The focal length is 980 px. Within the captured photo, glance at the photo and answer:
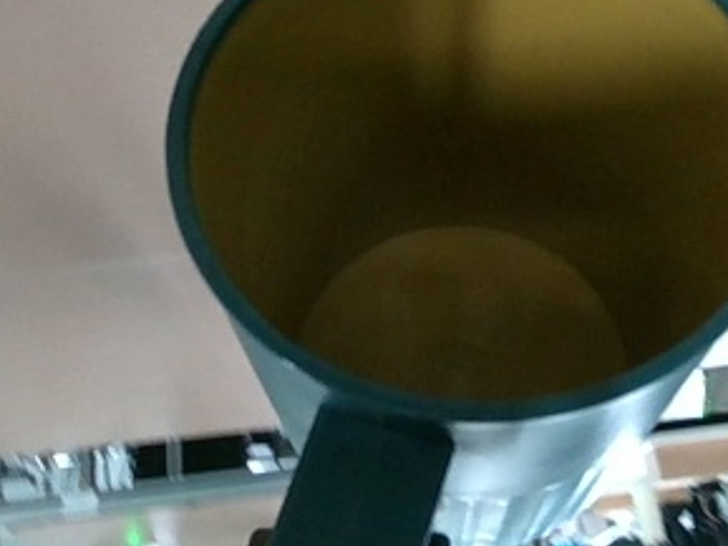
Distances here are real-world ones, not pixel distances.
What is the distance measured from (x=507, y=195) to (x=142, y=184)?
0.712m

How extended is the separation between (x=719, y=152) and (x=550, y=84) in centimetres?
3.7

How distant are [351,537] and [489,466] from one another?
0.081ft

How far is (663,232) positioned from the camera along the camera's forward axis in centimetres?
18.0

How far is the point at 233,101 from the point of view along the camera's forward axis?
0.527 feet

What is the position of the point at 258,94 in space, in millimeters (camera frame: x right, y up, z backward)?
(-18, 30, -167)

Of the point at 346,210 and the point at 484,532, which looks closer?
the point at 484,532

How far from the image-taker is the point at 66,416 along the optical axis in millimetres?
1538

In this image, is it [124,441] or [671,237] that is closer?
[671,237]

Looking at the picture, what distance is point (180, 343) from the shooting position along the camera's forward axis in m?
1.289

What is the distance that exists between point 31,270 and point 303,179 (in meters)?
0.893

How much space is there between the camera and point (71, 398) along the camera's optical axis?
4.777 feet

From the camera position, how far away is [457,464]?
0.446ft

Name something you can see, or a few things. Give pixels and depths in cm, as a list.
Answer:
- cup [479,117]: 19.3 cm

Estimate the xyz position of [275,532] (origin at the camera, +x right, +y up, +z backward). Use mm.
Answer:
(-11, -33, -124)

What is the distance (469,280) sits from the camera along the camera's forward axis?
0.220 m

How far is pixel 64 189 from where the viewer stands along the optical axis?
871 mm

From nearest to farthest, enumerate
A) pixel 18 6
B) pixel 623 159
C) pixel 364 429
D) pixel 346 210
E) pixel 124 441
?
pixel 364 429 < pixel 623 159 < pixel 346 210 < pixel 18 6 < pixel 124 441
